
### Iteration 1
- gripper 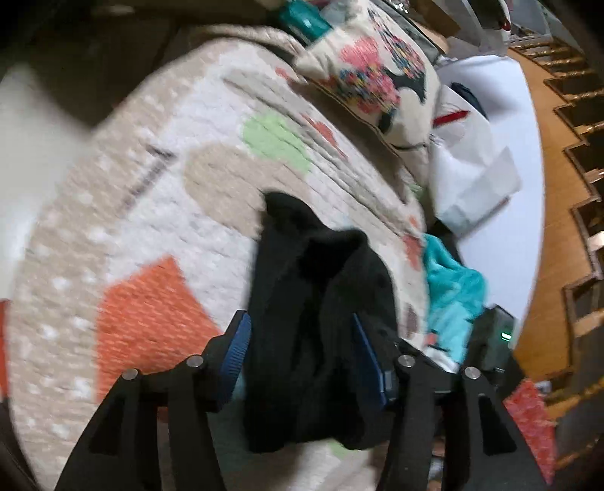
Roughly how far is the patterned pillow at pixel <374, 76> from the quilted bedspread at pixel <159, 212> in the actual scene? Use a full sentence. The real-world distance between the patterned pillow at pixel <374, 76> and the quilted bedspread at pixel <159, 212> is approximately 36.6 cm.
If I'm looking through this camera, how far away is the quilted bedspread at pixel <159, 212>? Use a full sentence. In this image, the depth of the quilted bedspread at pixel <159, 212> is roughly 12.5 cm.

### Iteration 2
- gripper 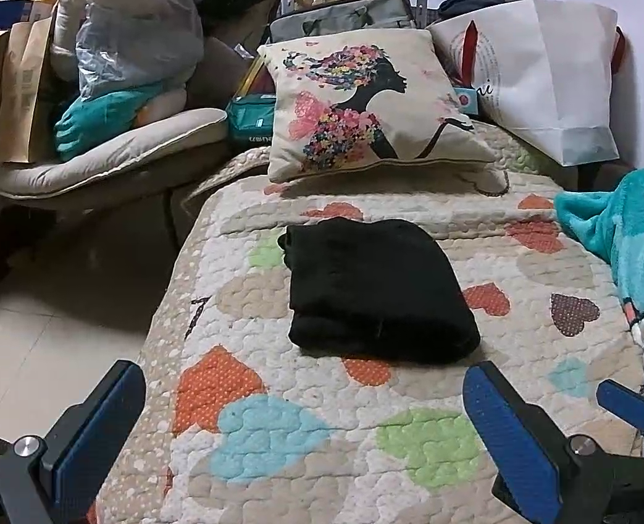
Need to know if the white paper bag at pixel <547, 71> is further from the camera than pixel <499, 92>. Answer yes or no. no
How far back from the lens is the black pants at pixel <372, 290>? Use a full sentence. The range from the camera to the black pants at pixel <372, 290> is 35.3 cm.
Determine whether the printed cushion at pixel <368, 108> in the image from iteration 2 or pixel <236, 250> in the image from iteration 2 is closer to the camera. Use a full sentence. Checking the printed cushion at pixel <368, 108> in the image from iteration 2 against pixel <236, 250> in the image from iteration 2, the one with less depth is pixel <236, 250> in the image from iteration 2.
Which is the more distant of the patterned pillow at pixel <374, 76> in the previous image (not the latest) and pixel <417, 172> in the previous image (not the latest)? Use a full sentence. Comparing how far the patterned pillow at pixel <374, 76> in the previous image (not the latest) and pixel <417, 172> in the previous image (not the latest) are from the camera, the farther is pixel <417, 172> in the previous image (not the latest).
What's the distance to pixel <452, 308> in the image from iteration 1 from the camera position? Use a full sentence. The range from the camera to pixel <452, 308> in the image from iteration 1 is 41.7 cm.
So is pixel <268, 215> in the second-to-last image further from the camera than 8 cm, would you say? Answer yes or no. yes
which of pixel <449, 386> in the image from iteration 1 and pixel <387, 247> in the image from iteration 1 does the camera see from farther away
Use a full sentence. Seen from the camera, of pixel <449, 386> in the image from iteration 1 and pixel <387, 247> in the image from iteration 1 the further one is pixel <387, 247> in the image from iteration 1.
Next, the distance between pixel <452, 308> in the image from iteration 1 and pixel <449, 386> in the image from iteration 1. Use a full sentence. From pixel <452, 308> in the image from iteration 1 to pixel <449, 386> in the image from iteration 1 it is 45.8 cm.
